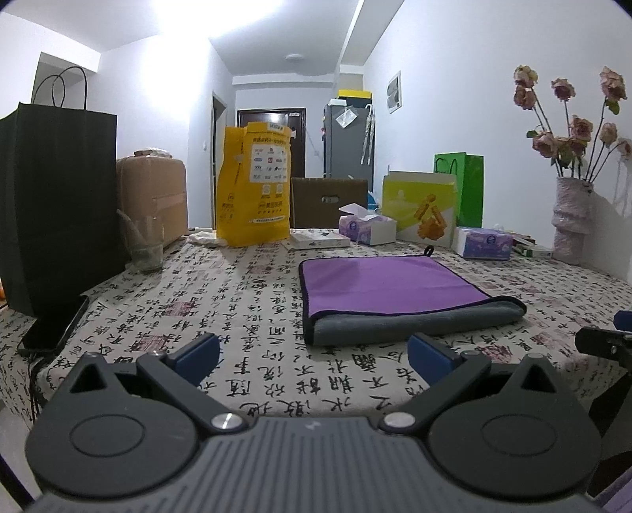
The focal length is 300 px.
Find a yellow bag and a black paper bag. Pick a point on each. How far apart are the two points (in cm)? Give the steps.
Yellow bag: at (253, 182), depth ≈ 66.7 cm
Black paper bag: at (73, 146), depth ≈ 33.3 cm
Difference across the image ≈ 25.0 cm
Depth difference = 66.7 − 33.3 = 33.4 cm
Straight-line distance = √(difference across the image² + depth difference²) = √(25.0² + 33.4²) = 41.7 cm
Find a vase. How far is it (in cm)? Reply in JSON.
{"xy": [567, 248], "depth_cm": 58.6}
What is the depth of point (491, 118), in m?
1.048
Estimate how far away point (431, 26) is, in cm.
135.9
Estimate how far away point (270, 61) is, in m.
3.564
